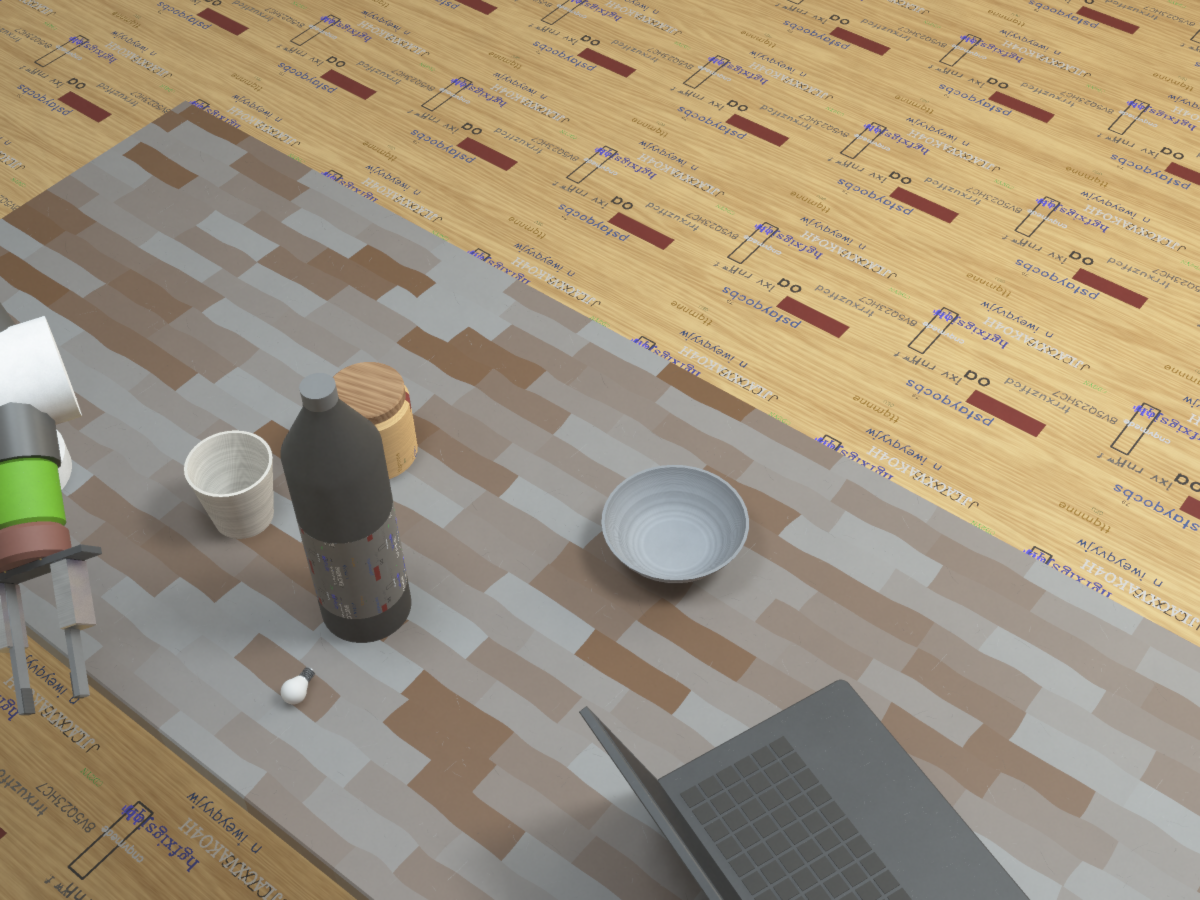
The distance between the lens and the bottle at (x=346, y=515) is 136 cm.
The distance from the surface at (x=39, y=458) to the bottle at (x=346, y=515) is 27 cm.
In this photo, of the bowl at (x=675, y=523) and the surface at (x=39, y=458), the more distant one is the bowl at (x=675, y=523).
